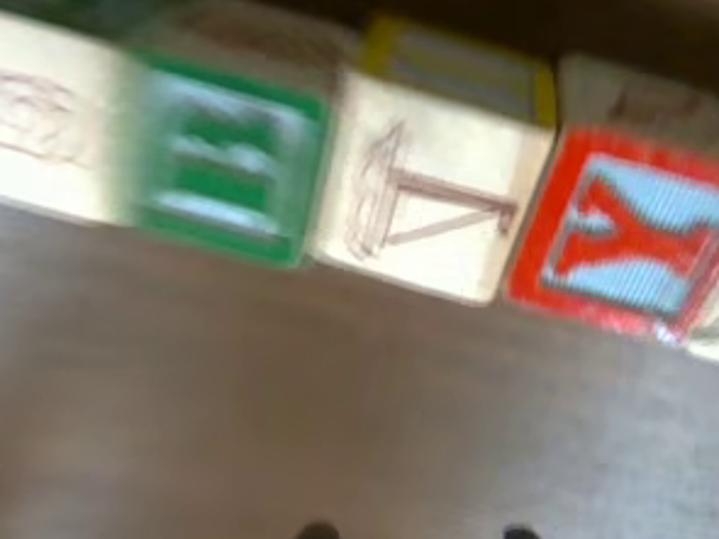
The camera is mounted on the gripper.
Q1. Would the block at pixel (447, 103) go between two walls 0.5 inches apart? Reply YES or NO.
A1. NO

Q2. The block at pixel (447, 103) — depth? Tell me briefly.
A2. Looks like 4.4 inches.

